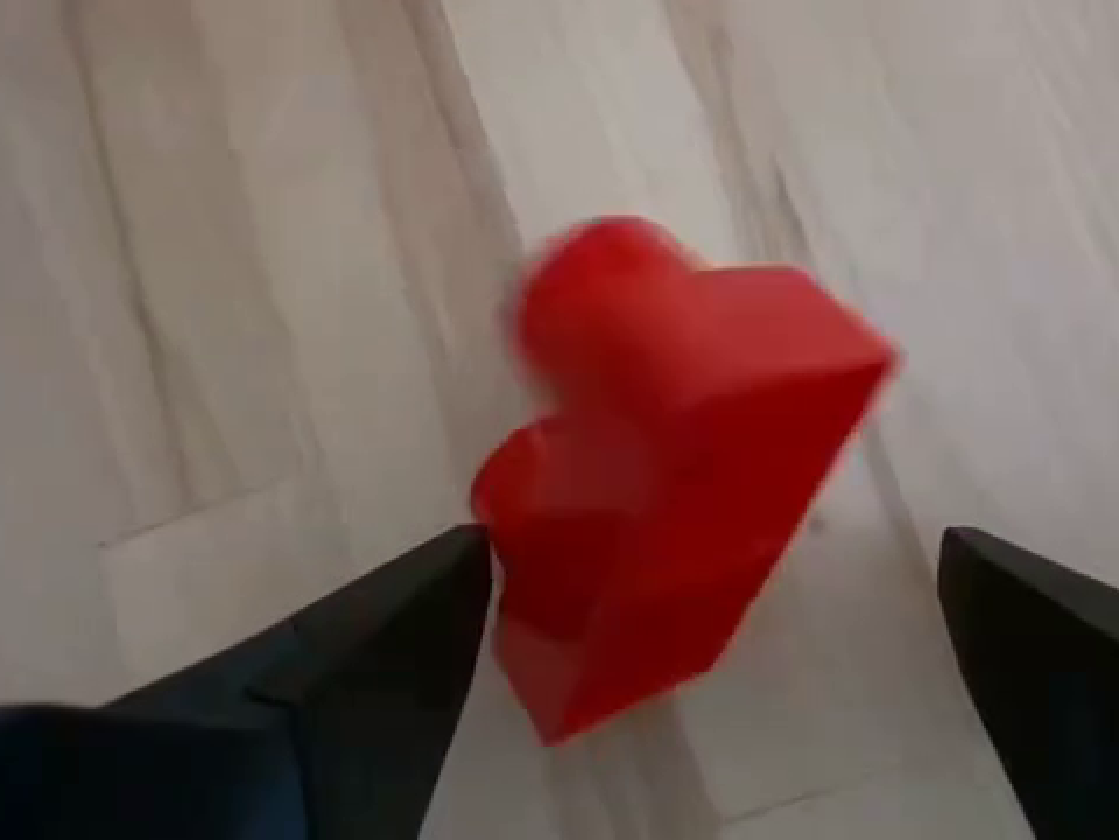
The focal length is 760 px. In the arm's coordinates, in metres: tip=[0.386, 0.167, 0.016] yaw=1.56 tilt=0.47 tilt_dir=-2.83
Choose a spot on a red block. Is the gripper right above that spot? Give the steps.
Red block: at (714, 372)
Going straight down, the gripper lands at: (717, 554)
Gap right in the image ~ 0.002 m
Gap up in the image ~ 0.022 m
Image right, in the arm's axes = (cos(yaw), sin(yaw)) = (cos(1.56), sin(1.56)) = (0.011, 1.000)
Image up, in the arm's axes = (-sin(yaw), cos(yaw)) = (-1.000, 0.011)
Move = gap right * image right + gap up * image up = 0.002 * (0.011, 1.000) + 0.022 * (-1.000, 0.011) = (-0.022, 0.002) m
Goal = tip + move = (0.386, 0.167) + (-0.022, 0.002) = (0.364, 0.169) m
Distance to move = sqrt((-0.022)**2 + 0.002**2) = 0.022 m
Lined up (within 0.02 m)? 0.022 >= 0.02, so no
